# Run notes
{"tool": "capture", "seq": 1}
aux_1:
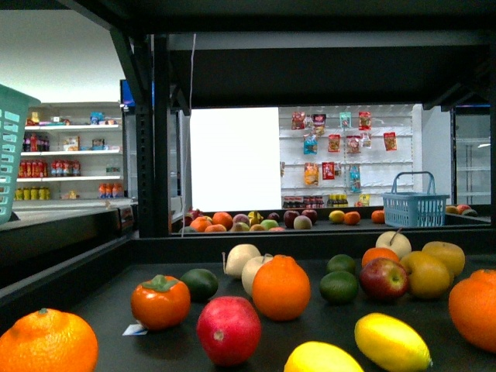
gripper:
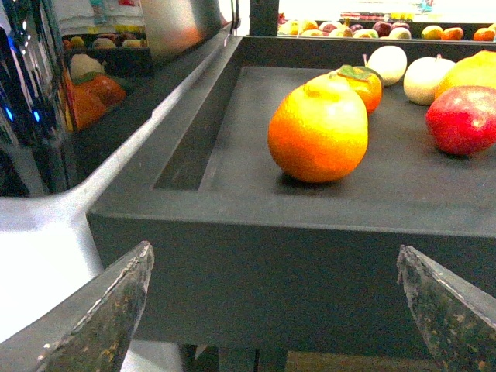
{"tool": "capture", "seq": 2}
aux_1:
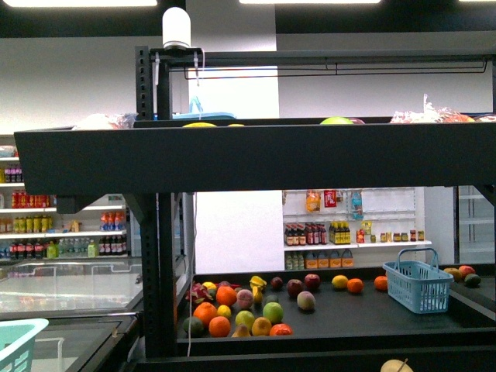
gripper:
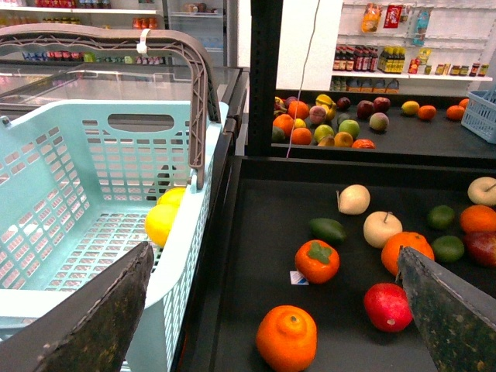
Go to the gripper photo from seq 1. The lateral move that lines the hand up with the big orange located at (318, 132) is 2 inches to the right.
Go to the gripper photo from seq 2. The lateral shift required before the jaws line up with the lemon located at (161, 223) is 5 inches to the left.
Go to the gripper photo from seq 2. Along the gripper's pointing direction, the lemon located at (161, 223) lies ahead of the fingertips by 11 inches.
